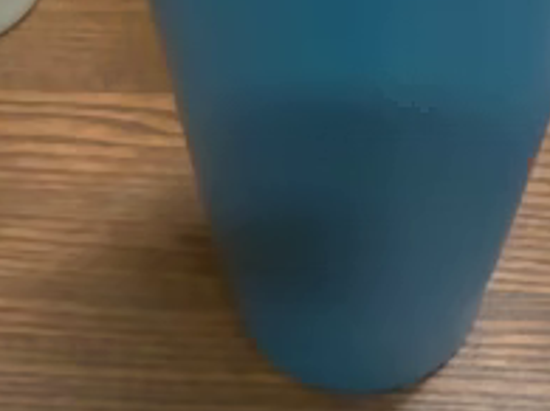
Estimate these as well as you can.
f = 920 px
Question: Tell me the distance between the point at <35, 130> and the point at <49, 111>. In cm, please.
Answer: ~0.9cm

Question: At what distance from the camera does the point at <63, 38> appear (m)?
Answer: ~0.321m

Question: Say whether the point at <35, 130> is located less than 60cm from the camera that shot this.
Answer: yep

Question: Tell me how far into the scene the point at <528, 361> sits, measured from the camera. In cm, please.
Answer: ~23.8cm

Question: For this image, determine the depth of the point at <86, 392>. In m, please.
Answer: ~0.241m

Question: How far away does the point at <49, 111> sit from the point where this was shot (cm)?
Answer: ~30.0cm

